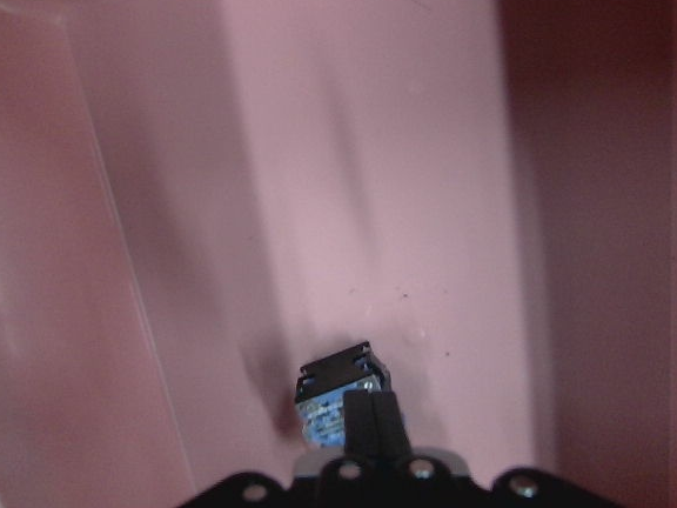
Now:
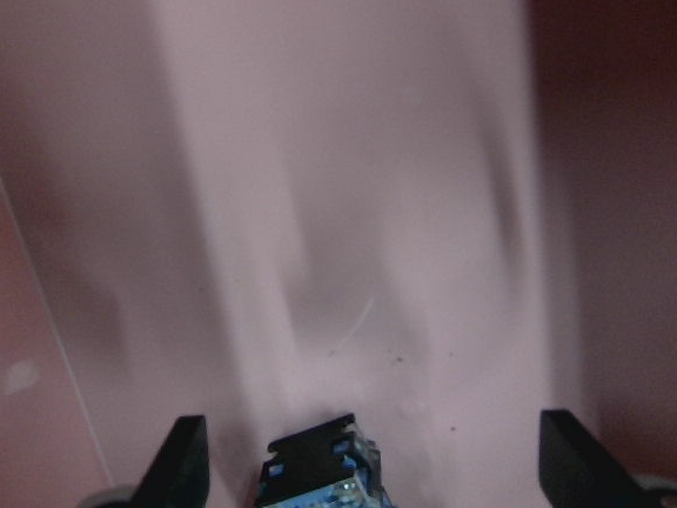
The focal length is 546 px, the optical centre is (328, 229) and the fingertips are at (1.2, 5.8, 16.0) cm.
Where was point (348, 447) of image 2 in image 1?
[366, 360]
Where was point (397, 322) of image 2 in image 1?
[404, 265]
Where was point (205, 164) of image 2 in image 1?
[259, 138]
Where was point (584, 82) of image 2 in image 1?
[544, 78]
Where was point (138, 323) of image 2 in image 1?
[199, 269]
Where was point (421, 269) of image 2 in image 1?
[423, 223]
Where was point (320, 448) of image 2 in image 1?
[344, 363]
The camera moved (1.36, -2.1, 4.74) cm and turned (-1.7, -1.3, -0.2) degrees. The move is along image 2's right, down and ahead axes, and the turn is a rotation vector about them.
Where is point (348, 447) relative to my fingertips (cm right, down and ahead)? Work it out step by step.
Match in image 1: (366, 360)
Lens distortion: small
Corrected for the turn = (366, 360) rotated by (1.7, 1.3, 0.2) degrees = (378, 343)
Shift in y = 343 - 447 = -104 px
Pixels from centre = 343 - 229 = 114 px
Depth = (focal length * move down - pixels from centre * move ahead) / shift = (546 * (-2.1) - 114 * 4.74) / (-104) = (-1146.6 - 540.36) / (-104) = -1686.96 / (-104) = 16.2 cm
Right of the camera = (x - centre x) * depth / focal length = (348 - 328) * 16.2 / 546 = 0.6 cm
Down from the camera = (y - centre y) * depth / focal length = (447 - 229) * 16.2 / 546 = 6.5 cm
Offset = (right, down, depth) - fingertips = (0.6, 6.5, 16.2) - (1.2, 5.8, 16.0) = (-0.6, 0.7, 0.2) cm
Between the fingers? yes
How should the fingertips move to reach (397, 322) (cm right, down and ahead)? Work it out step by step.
Match in image 1: (404, 265)
Lens distortion: small
Corrected for the turn = (404, 265) rotated by (1.7, 1.3, 0.2) degrees = (416, 249)
Shift in y = 249 - 322 = -73 px
Pixels from centre = 249 - 229 = 20 px
Depth = (focal length * move down - pixels from centre * move ahead) / shift = (546 * (-2.1) - 20 * 4.74) / (-73) = (-1146.6 - 94.8) / (-73) = -1241.4 / (-73) = 17.0 cm
Right of the camera = (x - centre x) * depth / focal length = (397 - 328) * 17.0 / 546 = 2.1 cm
Down from the camera = (y - centre y) * depth / focal length = (322 - 229) * 17.0 / 546 = 2.9 cm
Offset = (right, down, depth) - fingertips = (2.1, 2.9, 17.0) - (1.2, 5.8, 16.0) = (0.9, -2.9, 1.0) cm
Between the fingers? no
